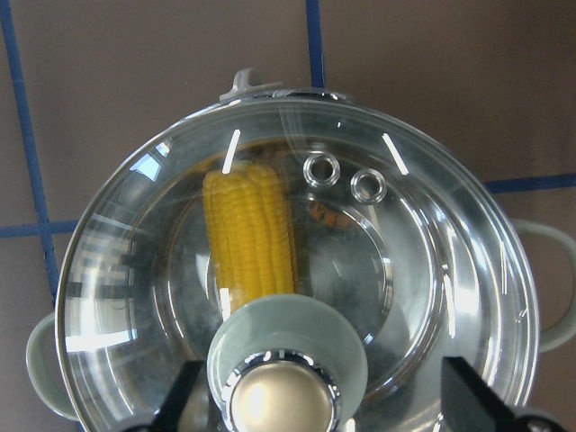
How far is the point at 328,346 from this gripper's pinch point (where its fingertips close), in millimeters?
10

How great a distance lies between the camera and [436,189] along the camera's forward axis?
0.679ft

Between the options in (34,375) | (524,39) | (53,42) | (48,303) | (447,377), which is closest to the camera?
(447,377)

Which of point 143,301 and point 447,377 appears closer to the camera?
point 447,377

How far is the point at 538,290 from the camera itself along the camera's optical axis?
332mm

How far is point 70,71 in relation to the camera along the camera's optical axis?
32.6cm

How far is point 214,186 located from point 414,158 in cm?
11.1

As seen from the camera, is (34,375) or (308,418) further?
(34,375)

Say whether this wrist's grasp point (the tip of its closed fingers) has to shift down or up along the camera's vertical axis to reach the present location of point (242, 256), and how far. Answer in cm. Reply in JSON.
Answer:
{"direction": "up", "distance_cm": 3.5}

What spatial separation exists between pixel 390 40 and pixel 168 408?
28.6 cm

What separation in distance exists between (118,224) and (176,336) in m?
0.089

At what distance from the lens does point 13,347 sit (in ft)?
1.209

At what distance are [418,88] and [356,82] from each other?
46mm

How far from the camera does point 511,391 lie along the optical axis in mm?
199

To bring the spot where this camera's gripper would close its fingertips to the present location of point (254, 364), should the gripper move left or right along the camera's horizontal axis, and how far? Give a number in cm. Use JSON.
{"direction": "left", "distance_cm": 2.5}

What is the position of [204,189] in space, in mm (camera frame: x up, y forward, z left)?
(14, 239, 51)

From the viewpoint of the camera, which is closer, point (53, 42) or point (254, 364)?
point (254, 364)

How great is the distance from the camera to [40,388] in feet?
0.764

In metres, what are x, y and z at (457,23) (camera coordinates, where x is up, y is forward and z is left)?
(0.139, 0.303, -0.120)

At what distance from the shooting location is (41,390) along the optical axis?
0.233m

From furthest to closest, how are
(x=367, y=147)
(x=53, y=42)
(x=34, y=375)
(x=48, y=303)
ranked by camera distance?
(x=48, y=303) → (x=53, y=42) → (x=34, y=375) → (x=367, y=147)

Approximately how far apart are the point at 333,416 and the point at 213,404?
1.85 inches

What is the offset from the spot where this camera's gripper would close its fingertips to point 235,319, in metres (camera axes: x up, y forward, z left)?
(0.016, 0.013, 0.035)

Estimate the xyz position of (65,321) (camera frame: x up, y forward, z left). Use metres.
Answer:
(-0.056, 0.215, 0.118)

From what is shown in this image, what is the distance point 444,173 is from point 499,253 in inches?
1.85

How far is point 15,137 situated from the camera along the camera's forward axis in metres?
0.338

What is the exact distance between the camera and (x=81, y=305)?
21.8 cm
